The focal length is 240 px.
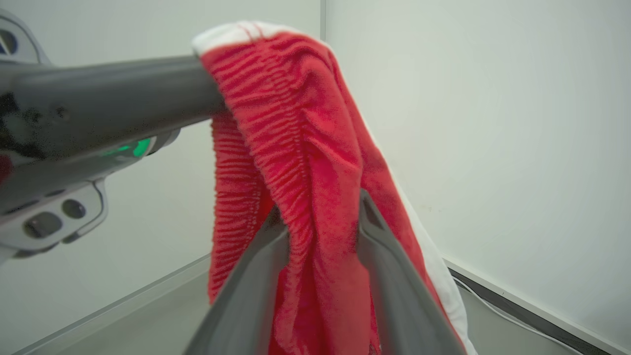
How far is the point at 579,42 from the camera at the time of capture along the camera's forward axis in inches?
13.90
